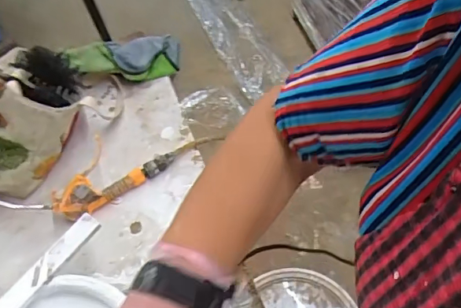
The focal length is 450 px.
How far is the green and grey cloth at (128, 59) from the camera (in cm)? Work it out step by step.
Endpoints: (70, 66), (179, 53)
True span ≈ 20.0 cm
Span in the image = √((179 - 70)² + (66 - 53)²) = 110 px
Distance from the camera = focal length · true span / span in the image = 450 · 20.0 / 110 = 81.8 cm
